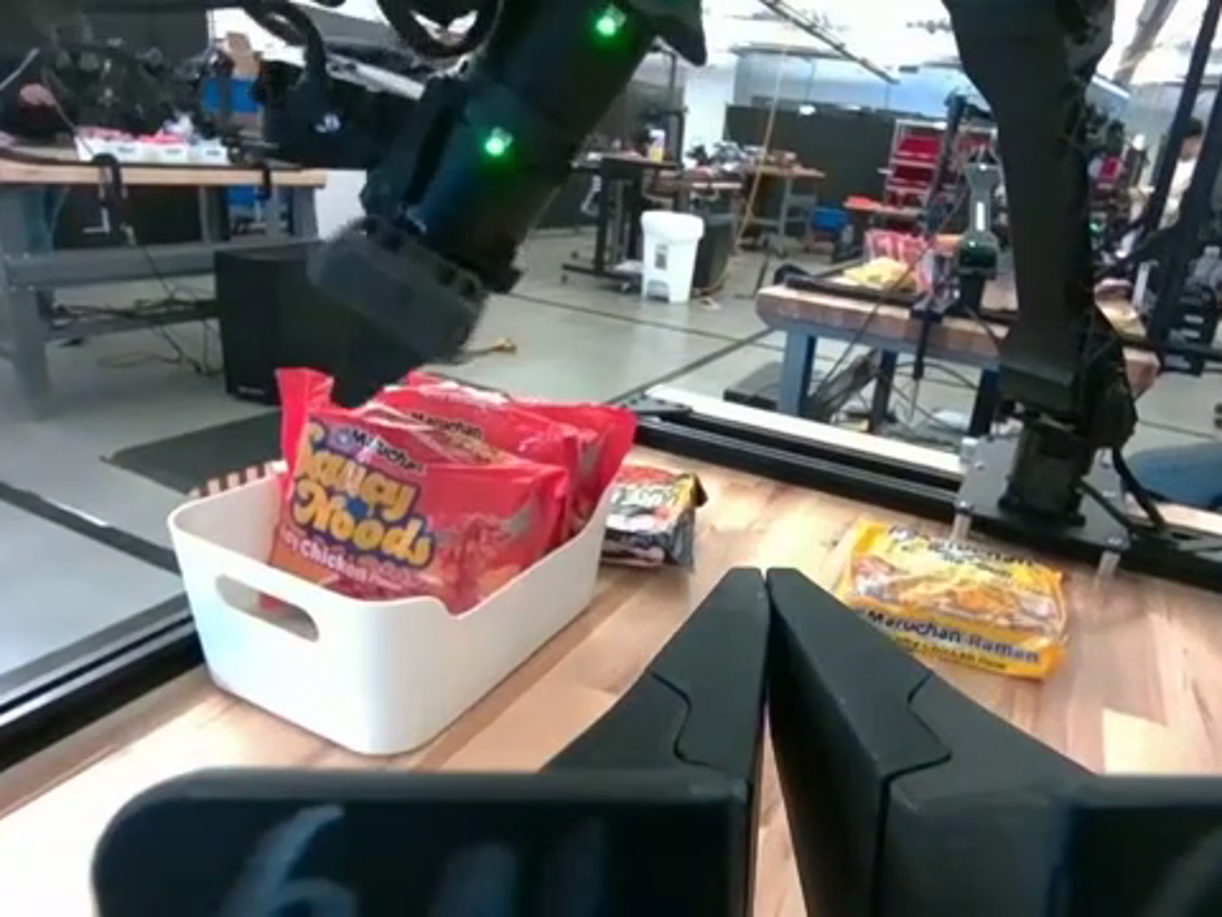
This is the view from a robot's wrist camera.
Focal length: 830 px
Input: For a two-finger grasp, how wide is the yellow packet? (Unit: cm) Just the number.
Output: 12.7
